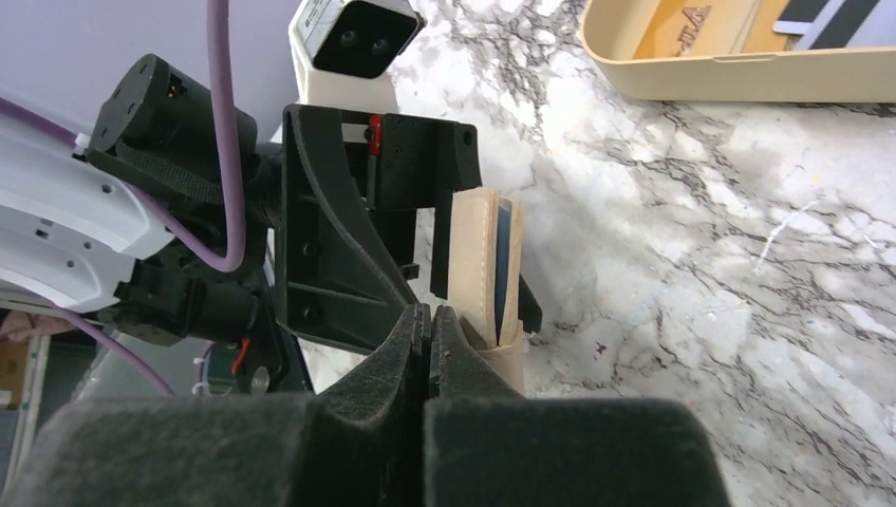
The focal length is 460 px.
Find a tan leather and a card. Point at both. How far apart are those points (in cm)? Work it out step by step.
Tan leather: pixel (474, 208), depth ~ 14.9 cm
Card: pixel (695, 29), depth ~ 25.3 cm
Difference across the image ~ 17.0 cm
Depth difference = 25.3 - 14.9 = 10.4 cm
Straight-line distance = sqrt(difference across the image**2 + depth difference**2) = sqrt(17.0**2 + 10.4**2) = 19.9 cm
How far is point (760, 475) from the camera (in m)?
0.186
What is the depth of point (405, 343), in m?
0.106
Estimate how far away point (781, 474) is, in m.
0.182
